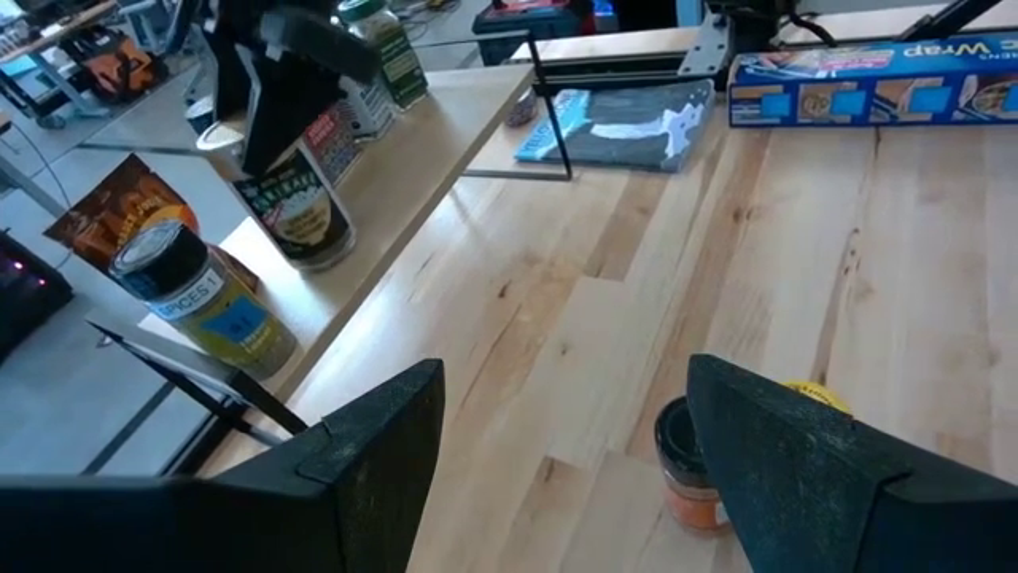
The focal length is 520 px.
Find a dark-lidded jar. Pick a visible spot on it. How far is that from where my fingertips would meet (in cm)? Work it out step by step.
Where the fingertips would meet: at (560, 381), depth ~ 11.0 cm
Dark-lidded jar: at (167, 269), depth ~ 26.5 cm
Forward = object depth - fingertip depth = 26.5 - 11.0 = 15.5 cm
Right of the fingertips ~ -18.9 cm
Down from the fingertips ~ -3.0 cm
Distance = sqrt(forward**2 + right**2 + down**2) = sqrt(15.5**2 + (-18.9)**2 + (-3.0)**2) = 24.6 cm
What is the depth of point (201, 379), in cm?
32.4
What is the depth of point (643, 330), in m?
0.45
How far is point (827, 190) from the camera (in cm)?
48.5
